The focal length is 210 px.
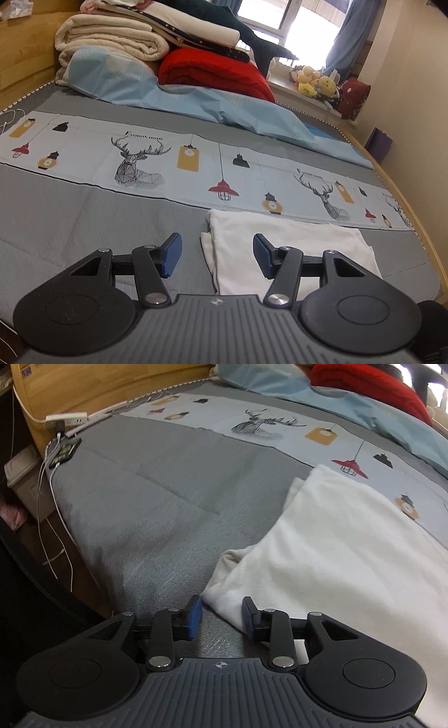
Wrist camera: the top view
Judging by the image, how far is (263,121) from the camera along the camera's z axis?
0.89 meters

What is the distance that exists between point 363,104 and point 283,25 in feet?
4.01

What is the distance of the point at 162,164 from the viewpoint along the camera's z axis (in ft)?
1.79

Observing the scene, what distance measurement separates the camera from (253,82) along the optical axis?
33.31 inches

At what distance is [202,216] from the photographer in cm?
45.2

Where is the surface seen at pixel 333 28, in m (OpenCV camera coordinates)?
(1.308, -1.830, 1.588)

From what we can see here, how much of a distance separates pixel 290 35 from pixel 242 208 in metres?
2.25

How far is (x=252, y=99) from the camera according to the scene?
0.87 metres

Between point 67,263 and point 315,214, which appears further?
point 315,214

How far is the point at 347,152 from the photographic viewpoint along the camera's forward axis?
1.10m

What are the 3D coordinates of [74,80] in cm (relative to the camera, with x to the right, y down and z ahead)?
(-63.6, -47.3, 66.3)

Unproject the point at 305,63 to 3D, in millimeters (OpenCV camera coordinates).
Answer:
(995, -1430, 1928)

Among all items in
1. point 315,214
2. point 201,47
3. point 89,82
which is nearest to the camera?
point 315,214

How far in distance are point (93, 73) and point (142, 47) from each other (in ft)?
0.84

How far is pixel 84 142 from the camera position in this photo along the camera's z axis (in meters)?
0.51

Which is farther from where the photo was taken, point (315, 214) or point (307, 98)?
point (307, 98)

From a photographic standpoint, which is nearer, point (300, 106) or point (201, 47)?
point (201, 47)

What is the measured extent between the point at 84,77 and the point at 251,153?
30.96 inches

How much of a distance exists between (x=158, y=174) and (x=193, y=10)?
90.6cm

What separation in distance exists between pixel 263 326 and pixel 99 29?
113.2 centimetres

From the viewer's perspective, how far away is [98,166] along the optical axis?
1.514 ft

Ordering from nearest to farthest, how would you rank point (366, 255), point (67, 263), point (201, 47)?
point (67, 263) → point (366, 255) → point (201, 47)

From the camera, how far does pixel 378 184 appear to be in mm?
954
